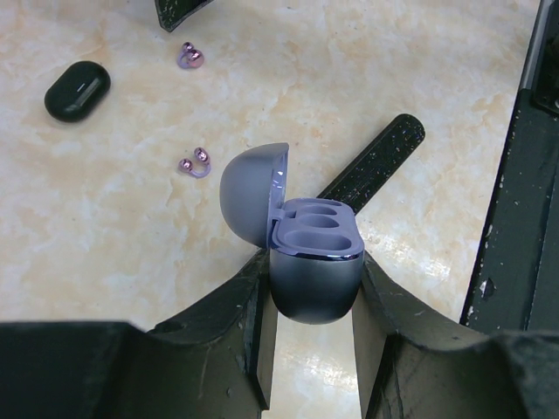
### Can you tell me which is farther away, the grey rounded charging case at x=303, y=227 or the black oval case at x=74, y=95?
The black oval case.

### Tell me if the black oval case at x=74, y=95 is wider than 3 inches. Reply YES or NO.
NO.

